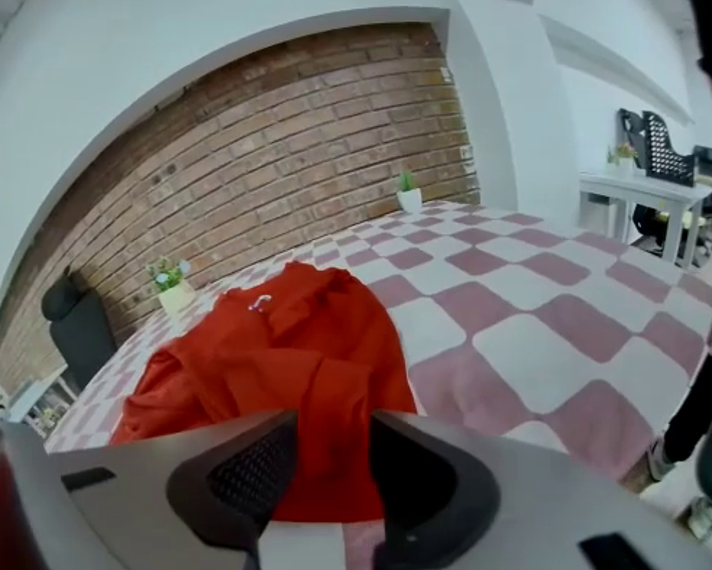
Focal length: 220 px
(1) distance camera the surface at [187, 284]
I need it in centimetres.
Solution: Around 61.6 centimetres
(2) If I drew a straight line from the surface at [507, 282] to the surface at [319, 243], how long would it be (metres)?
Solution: Around 0.554 metres
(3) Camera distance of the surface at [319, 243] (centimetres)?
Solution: Around 68.9 centimetres
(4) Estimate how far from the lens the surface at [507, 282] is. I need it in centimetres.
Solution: Around 23.9 centimetres
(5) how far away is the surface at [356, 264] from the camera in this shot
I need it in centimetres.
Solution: Around 43.3 centimetres
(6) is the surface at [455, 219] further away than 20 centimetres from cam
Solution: Yes
